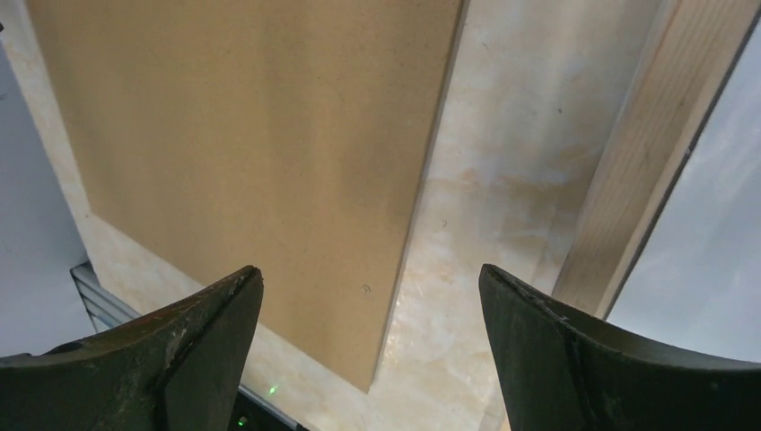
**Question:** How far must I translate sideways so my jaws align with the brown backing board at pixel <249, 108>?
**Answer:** It comes to 2.5 inches left.

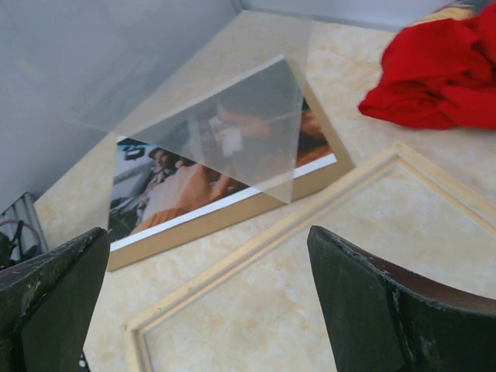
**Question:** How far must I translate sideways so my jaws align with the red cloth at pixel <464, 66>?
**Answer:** It comes to 11.5 inches right.

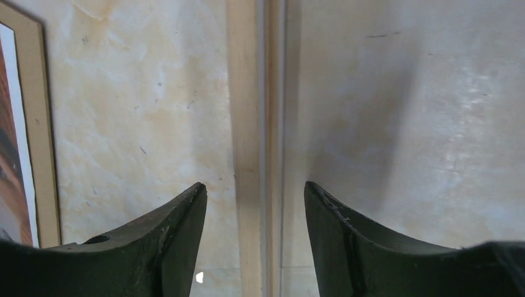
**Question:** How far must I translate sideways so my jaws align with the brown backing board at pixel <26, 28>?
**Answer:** It comes to 6.6 inches left.

